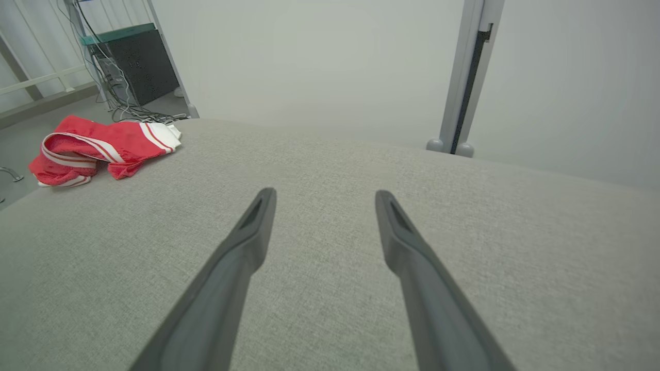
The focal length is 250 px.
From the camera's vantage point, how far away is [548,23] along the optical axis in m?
0.422

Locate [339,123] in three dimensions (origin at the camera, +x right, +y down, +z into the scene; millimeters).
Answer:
(31, -176, 756)

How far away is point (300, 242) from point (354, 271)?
2.36 inches

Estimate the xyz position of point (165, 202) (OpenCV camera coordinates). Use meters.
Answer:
(-0.207, 0.025, 0.315)

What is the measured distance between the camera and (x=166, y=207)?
1.006ft

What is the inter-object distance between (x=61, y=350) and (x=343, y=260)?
246 millimetres

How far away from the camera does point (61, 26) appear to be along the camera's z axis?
6.833ft

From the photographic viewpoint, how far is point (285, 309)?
0.636ft

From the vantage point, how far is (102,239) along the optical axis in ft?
0.907

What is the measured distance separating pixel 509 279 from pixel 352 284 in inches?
4.94

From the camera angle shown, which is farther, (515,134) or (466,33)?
(515,134)

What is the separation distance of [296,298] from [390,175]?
0.191 m

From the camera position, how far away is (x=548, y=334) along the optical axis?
162 millimetres

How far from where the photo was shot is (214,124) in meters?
0.553

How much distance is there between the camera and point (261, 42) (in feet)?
2.378

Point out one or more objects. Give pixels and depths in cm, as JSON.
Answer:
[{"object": "garment", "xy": [97, 147], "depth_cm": 36.6}]

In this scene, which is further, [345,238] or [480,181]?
[480,181]

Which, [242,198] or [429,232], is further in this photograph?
[242,198]
